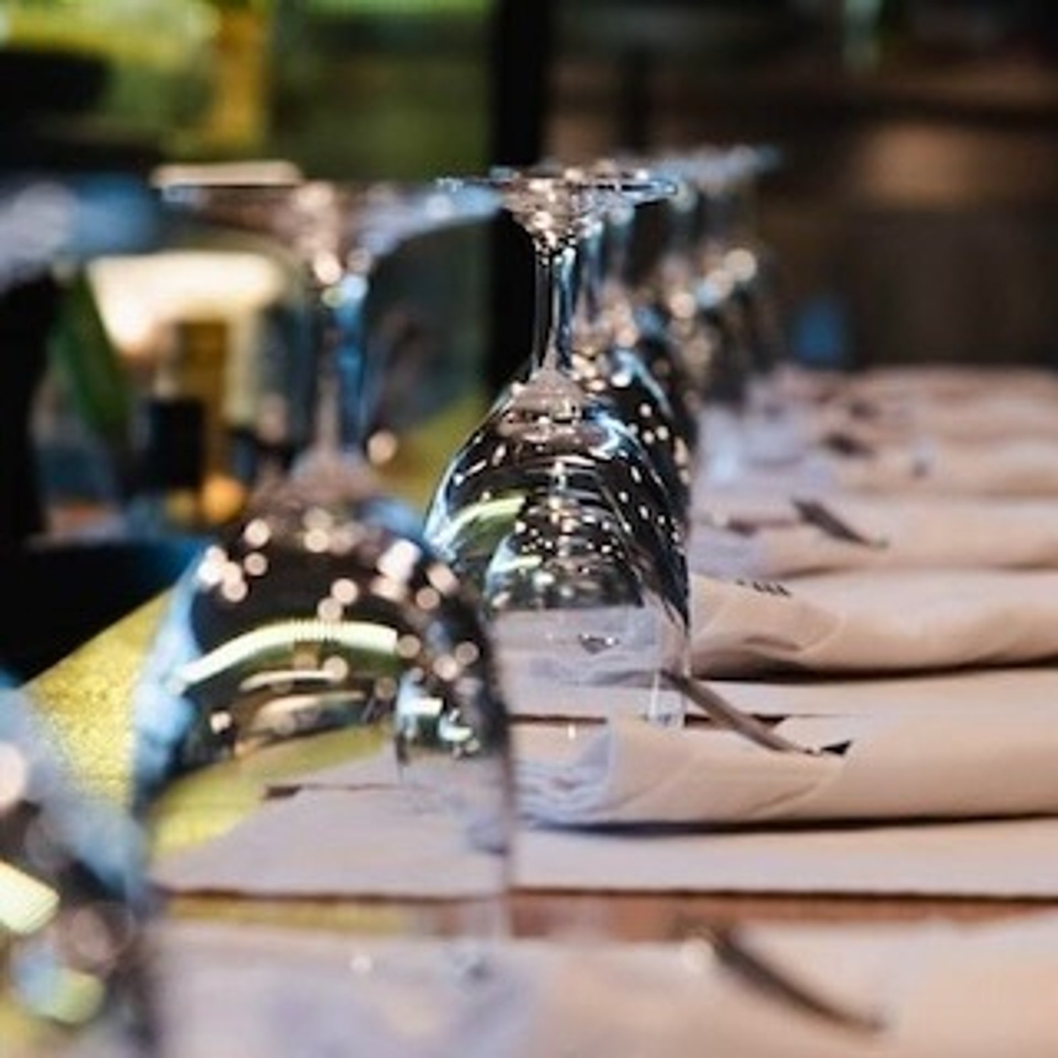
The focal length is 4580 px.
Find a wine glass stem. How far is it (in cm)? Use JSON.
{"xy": [341, 365], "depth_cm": 135.8}
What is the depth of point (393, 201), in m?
1.237
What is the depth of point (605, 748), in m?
1.324
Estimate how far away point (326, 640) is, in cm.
124.4
